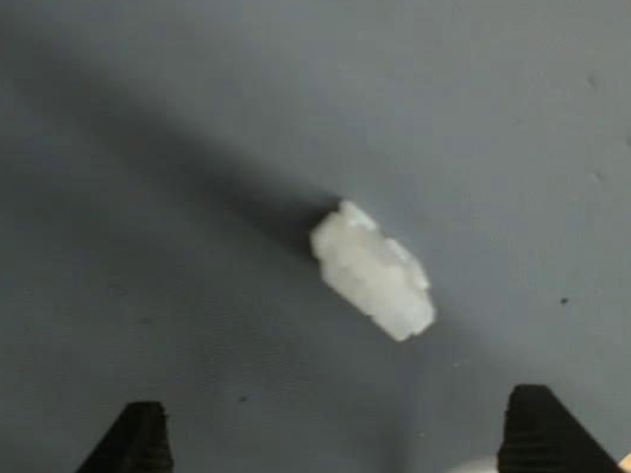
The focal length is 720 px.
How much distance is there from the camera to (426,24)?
145 mm

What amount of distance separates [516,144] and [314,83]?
0.045 meters

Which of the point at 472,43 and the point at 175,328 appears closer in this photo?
the point at 472,43

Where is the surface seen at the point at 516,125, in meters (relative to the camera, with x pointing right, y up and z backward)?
(0.042, 0.023, -0.154)

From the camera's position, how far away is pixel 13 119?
14.7 cm

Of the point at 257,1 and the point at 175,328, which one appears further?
the point at 175,328

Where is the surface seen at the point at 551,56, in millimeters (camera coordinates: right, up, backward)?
(48, 36, -149)

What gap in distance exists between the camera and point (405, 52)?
147mm

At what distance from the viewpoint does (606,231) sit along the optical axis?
166mm

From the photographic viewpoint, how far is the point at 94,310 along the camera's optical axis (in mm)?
165

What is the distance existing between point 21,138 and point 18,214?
17mm

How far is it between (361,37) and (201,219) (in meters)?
0.051

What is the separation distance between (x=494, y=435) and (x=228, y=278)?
0.080m

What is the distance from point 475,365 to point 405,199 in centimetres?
4.8

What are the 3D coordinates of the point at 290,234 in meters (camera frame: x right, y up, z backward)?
(-0.006, 0.000, -0.161)

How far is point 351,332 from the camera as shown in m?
0.172

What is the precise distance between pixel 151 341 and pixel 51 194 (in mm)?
41

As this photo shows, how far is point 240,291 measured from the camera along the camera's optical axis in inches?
6.51

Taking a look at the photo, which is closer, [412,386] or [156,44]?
[156,44]

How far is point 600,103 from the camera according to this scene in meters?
0.154

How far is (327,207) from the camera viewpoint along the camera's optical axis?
0.159 m
